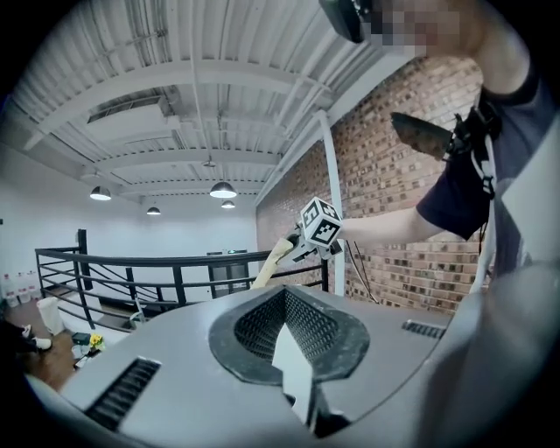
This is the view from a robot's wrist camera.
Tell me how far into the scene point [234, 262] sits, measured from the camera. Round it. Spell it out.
one hundred five centimetres
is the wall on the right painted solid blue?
No, it's bare brick.
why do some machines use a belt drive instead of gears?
Belts run quieter, need no lubrication and can absorb some shock between shafts.
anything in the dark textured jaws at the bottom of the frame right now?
I can't see any object clearly held in them, just a pale strip showing in the gap between the textured pads.
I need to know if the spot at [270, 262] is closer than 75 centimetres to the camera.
yes
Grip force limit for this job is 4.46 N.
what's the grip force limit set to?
4.46 N
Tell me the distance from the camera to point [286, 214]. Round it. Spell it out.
two hundred seventy-eight centimetres
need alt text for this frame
Fisheye wrist view of a person reaching out with a marker cube near their hand, in a white-ceilinged room with a brick wall and black railing.
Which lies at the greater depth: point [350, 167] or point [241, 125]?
point [241, 125]
